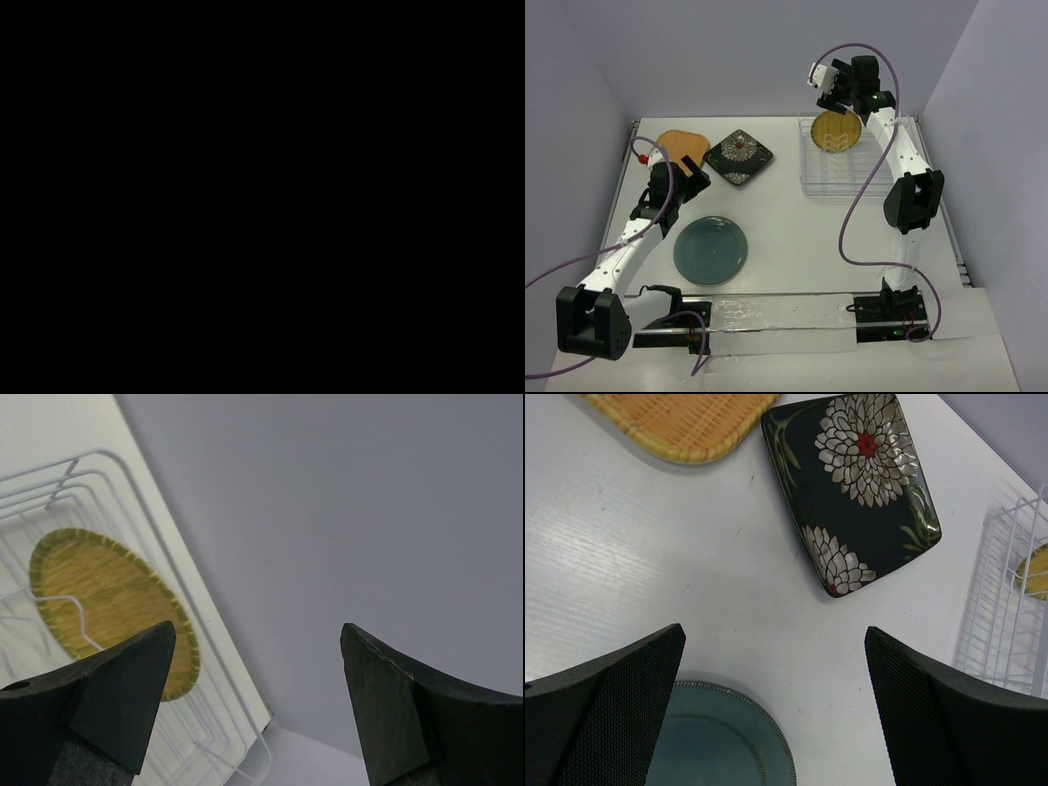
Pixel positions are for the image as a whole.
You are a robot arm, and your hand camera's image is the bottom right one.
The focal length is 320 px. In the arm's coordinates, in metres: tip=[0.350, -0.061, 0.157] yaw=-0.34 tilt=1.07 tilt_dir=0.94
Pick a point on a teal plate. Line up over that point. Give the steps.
Teal plate: at (717, 741)
Going straight down, the gripper lands at: (702, 628)
Offset right in the image ≈ 0.015 m
Offset up in the image ≈ -0.096 m
Image right, in the arm's axes = (cos(yaw), sin(yaw)) = (cos(-0.34), sin(-0.34)) = (0.943, -0.333)
Image up, in the arm's axes = (-sin(yaw), cos(yaw)) = (0.333, 0.943)
Move = offset right × image right + offset up × image up = 0.015 × (0.943, -0.333) + (-0.096) × (0.333, 0.943) = (-0.018, -0.096) m
Goal = tip + move = (0.350, -0.061) + (-0.018, -0.096) = (0.332, -0.157) m
Length of the move = √((-0.018)² + (-0.096)²) = 0.098 m
Lined up already (within 0.02 m)? 0.098 ≥ 0.02, so no
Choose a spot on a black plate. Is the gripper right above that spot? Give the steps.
Black plate: at (856, 484)
Going straight down, the gripper lands at: (702, 628)
Offset right in the image ≈ 0.161 m
Offset up in the image ≈ 0.161 m
Image right, in the arm's axes = (cos(yaw), sin(yaw)) = (cos(-0.34), sin(-0.34)) = (0.943, -0.333)
Image up, in the arm's axes = (-sin(yaw), cos(yaw)) = (0.333, 0.943)
Move = offset right × image right + offset up × image up = 0.161 × (0.943, -0.333) + 0.161 × (0.333, 0.943) = (0.205, 0.098) m
Goal = tip + move = (0.350, -0.061) + (0.205, 0.098) = (0.555, 0.037) m
Length of the move = √(0.205² + 0.098²) = 0.227 m
Lined up (within 0.02 m)? 0.227 ≥ 0.02, so no
